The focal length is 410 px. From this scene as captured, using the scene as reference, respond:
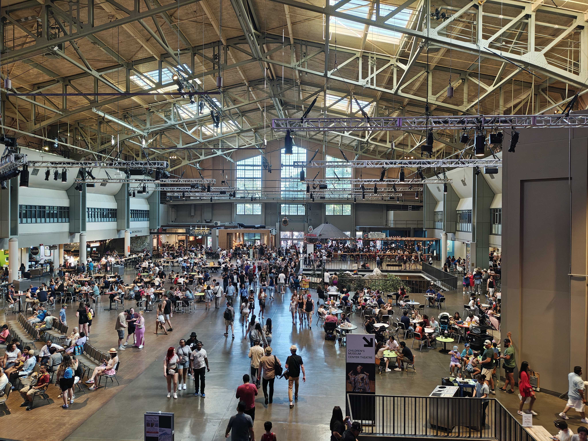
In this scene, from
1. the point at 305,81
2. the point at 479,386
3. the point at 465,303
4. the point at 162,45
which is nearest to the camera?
the point at 479,386

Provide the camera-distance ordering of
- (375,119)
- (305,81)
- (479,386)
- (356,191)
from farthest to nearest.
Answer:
(356,191), (305,81), (375,119), (479,386)

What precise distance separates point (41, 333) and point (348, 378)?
31.1 ft

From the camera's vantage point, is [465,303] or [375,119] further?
[465,303]

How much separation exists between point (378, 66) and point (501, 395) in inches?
537

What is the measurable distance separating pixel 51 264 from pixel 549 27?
27419 mm

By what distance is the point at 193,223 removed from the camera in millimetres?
42344

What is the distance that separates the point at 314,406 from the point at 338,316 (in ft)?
23.6

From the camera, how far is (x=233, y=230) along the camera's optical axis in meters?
37.5

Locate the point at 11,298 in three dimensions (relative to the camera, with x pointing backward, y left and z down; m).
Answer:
(-16.16, 11.23, 3.12)

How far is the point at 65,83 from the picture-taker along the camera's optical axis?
16.8 m

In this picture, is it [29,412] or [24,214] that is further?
[24,214]

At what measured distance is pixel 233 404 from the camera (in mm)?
7699

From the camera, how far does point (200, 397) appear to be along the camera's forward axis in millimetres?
7977

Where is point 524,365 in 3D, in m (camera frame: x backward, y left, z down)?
(-7.58, -4.30, 2.71)

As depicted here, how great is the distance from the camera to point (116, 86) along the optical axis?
17.7 m

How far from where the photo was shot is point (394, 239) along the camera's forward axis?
29.2 metres

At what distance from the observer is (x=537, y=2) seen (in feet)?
33.7

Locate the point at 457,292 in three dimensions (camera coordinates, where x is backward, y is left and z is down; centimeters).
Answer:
(-2084, -840, 367)

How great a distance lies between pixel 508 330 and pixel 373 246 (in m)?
30.0

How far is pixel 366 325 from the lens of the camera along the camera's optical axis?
11406 millimetres

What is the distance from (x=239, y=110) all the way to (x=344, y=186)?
1767 cm

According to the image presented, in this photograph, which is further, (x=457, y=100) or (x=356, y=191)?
(x=356, y=191)
